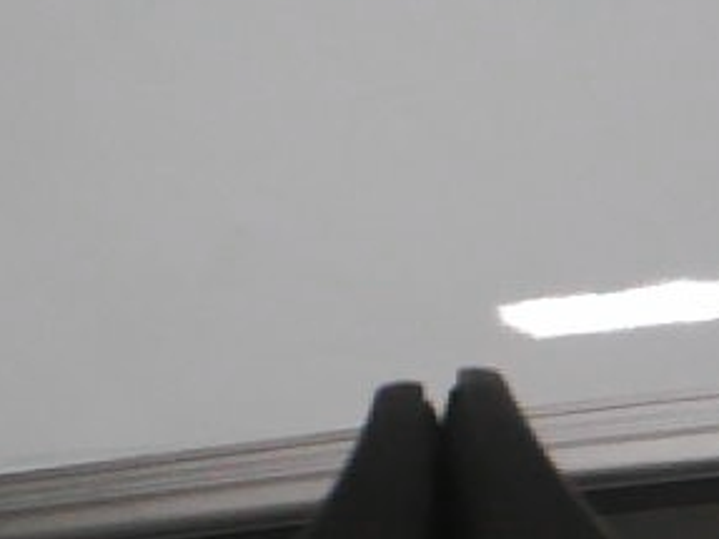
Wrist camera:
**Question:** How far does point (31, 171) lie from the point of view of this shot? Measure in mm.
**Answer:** It's about 357 mm away.

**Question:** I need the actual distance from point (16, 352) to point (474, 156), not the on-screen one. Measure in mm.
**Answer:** Somewhere around 139 mm.

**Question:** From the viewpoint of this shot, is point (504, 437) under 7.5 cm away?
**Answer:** no

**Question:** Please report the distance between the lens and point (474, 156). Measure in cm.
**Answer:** About 32.9 cm from the camera.

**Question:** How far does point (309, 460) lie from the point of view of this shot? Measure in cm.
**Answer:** 33.4 cm or so.

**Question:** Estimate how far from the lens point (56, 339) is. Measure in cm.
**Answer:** Around 35.2 cm.

